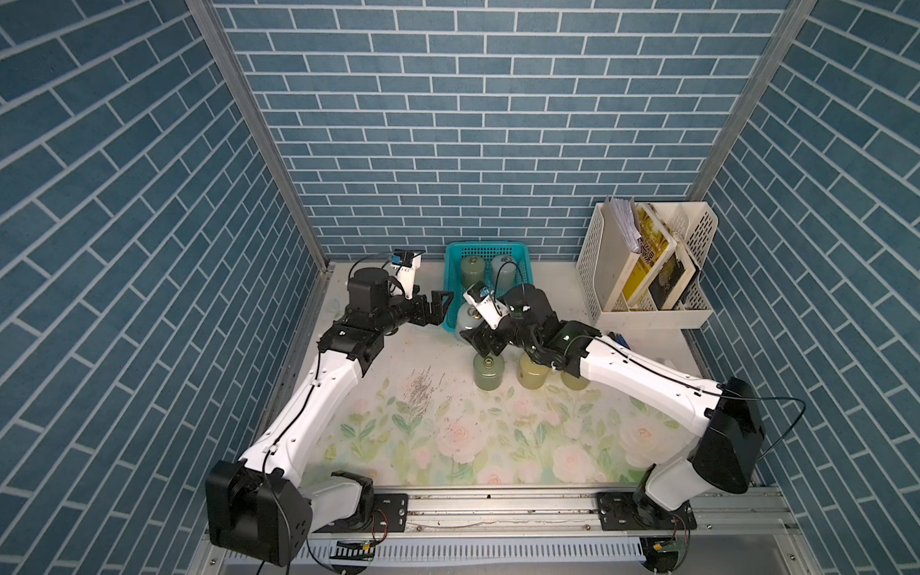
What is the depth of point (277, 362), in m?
0.993
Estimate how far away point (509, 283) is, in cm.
115.1
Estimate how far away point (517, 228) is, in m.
1.160
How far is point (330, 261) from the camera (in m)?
1.263
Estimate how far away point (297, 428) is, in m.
0.442
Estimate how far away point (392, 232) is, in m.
1.182
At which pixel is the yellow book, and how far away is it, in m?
(657, 242), 0.945 m
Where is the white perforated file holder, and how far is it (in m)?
(639, 264), 1.016 m
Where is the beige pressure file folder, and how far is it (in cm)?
(617, 258), 84.4 cm
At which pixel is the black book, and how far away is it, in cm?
(670, 282), 100.3 cm
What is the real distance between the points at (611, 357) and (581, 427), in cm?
42.1
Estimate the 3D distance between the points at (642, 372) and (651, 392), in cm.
3.0
